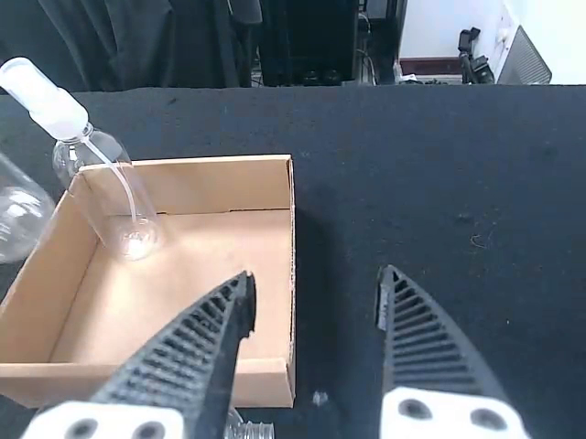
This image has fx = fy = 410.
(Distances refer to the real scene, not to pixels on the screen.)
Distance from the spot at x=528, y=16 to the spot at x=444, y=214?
75.1cm.
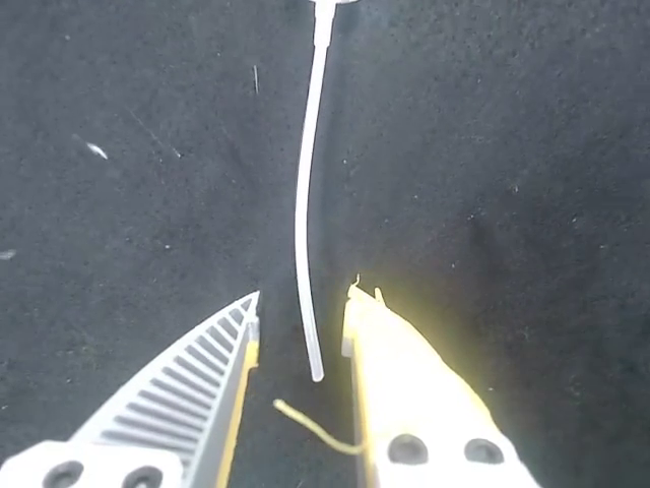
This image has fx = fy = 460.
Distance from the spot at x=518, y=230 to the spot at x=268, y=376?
8.7cm.
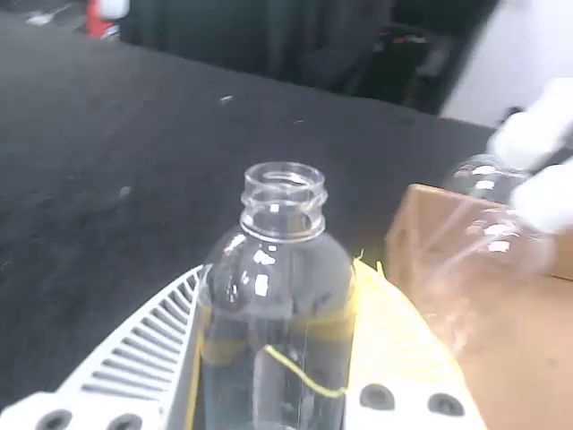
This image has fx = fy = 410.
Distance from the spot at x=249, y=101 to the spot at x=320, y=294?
40.4cm.
